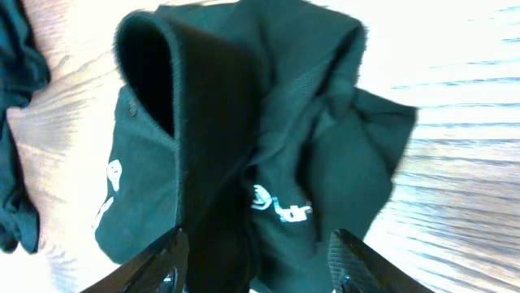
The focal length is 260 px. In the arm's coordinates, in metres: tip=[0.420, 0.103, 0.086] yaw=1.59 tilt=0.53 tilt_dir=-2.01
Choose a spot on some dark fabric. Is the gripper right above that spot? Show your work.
Dark fabric: pixel (24, 70)
Where the gripper would land: (295, 203)
Gap right in the picture ~ -0.391 m
Gap up in the picture ~ 0.078 m
Picture right, in the arm's axes = (cos(yaw), sin(yaw)) = (cos(1.59), sin(1.59)) = (-0.019, 1.000)
Picture up, in the arm's axes = (-sin(yaw), cos(yaw)) = (-1.000, -0.019)
Move = gap right * picture right + gap up * picture up = -0.391 * (-0.019, 1.000) + 0.078 * (-1.000, -0.019) = (-0.071, -0.392) m
Goal = tip + move = (0.420, 0.103) + (-0.071, -0.392) = (0.349, -0.289) m
Distance to move = sqrt((-0.071)**2 + (-0.392)**2) = 0.398 m
Lined up (within 0.02 m)? 0.398 >= 0.02, so no
